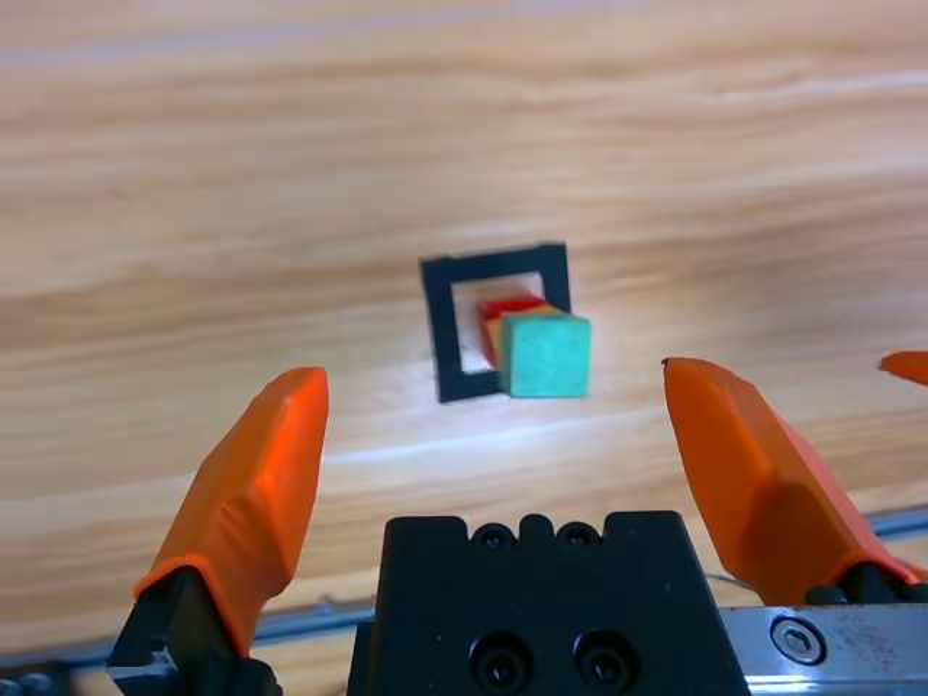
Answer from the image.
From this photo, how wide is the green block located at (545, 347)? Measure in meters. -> 0.047 m
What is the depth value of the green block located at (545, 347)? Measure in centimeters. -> Close to 30.0 cm.
